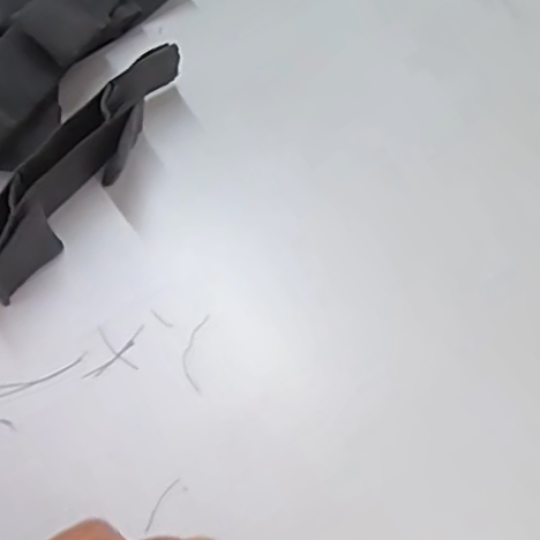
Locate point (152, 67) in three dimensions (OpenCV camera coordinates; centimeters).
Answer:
(-7.4, -12.9, 43.2)

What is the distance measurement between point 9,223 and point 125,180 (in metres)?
0.094

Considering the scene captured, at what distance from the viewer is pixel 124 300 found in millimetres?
411

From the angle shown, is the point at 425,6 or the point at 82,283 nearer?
the point at 82,283

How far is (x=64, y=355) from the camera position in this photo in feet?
1.285

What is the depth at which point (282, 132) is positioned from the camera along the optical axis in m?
0.508

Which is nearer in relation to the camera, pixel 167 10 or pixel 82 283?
pixel 82 283

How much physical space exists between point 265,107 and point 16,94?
0.593 feet

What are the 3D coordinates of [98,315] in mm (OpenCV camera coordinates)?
(-100, 26, 404)

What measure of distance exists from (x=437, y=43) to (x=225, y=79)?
0.537ft

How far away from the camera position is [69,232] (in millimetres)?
423

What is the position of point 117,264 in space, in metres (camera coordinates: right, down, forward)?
(-0.093, -0.003, 0.421)

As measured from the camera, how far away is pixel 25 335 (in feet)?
1.304

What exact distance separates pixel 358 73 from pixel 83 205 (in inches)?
9.10

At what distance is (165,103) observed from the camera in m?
0.476

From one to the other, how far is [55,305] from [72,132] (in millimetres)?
102

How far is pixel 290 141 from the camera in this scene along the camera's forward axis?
509 millimetres

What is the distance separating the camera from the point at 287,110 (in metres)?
0.512

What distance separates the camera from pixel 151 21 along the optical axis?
1.625 feet

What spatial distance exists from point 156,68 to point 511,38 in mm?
272
